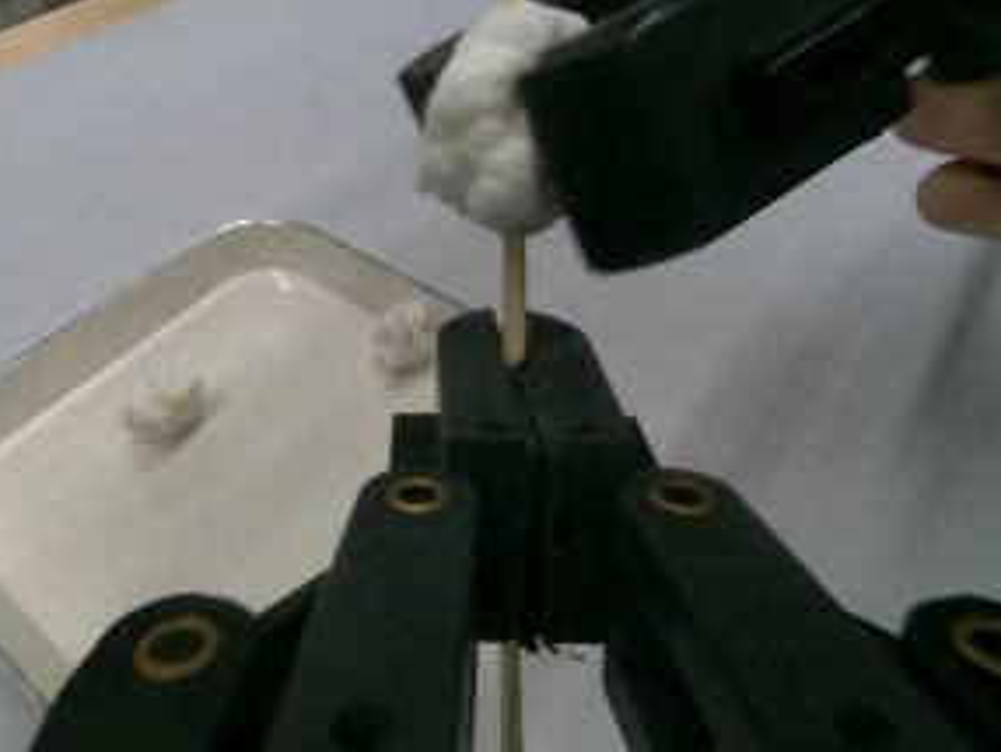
object width the white marshmallow at pixel (162, 407):
0.8 inches
distance from camera to the white marshmallow at pixel (162, 407):
8.5 inches
